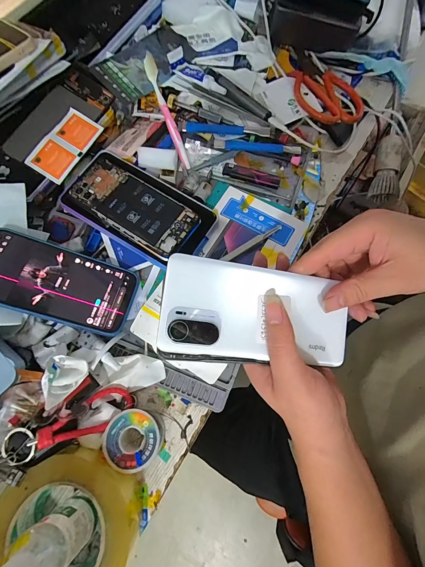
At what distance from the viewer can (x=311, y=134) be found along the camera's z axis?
41.2cm

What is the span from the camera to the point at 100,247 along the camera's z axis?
34.8cm

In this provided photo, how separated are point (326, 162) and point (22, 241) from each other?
41.6 centimetres

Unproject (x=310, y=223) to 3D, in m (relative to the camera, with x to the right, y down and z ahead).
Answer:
(0.133, -0.082, 0.369)

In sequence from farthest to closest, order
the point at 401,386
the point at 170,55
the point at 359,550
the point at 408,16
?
the point at 408,16 > the point at 170,55 > the point at 401,386 > the point at 359,550

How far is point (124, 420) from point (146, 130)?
1.235ft

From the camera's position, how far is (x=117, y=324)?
308 millimetres

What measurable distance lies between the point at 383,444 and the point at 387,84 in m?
0.535

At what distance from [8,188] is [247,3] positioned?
1.495 feet

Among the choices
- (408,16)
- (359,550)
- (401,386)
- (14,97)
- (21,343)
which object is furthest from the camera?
(408,16)

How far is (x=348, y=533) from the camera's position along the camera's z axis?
20.4 cm

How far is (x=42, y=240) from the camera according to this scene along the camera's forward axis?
0.310 meters

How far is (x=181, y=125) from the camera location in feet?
1.278

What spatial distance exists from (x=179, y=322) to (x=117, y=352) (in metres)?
0.144

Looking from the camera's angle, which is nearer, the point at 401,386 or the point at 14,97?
the point at 401,386

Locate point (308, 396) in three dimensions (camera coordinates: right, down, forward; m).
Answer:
(0.068, 0.080, 0.193)

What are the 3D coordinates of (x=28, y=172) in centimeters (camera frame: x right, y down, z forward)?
(-24.3, -14.7, 35.9)

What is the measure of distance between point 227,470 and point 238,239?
18.39 inches

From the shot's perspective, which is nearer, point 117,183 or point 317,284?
point 317,284

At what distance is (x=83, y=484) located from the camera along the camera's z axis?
0.241 metres

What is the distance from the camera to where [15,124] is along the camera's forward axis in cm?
35.8

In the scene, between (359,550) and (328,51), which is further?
(328,51)

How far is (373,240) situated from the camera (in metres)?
0.214
